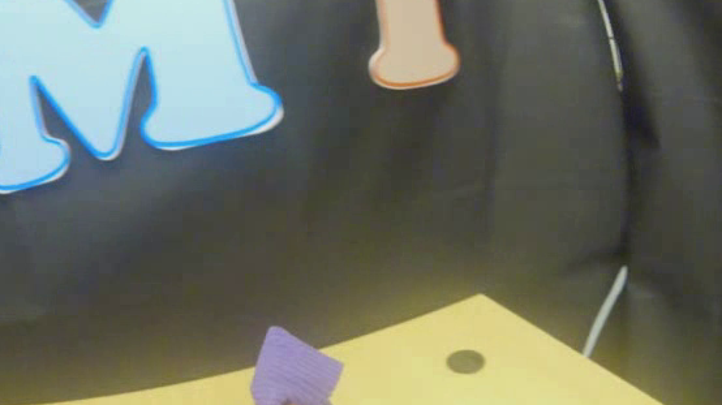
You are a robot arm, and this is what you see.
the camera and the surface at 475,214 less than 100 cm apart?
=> yes
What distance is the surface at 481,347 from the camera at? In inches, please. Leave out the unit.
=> 20.9
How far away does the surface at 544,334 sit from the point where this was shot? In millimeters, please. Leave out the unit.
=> 538
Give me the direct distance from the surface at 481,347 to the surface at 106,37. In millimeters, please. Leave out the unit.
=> 634
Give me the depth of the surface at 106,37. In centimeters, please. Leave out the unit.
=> 35.4
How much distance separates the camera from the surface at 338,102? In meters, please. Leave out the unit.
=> 0.478
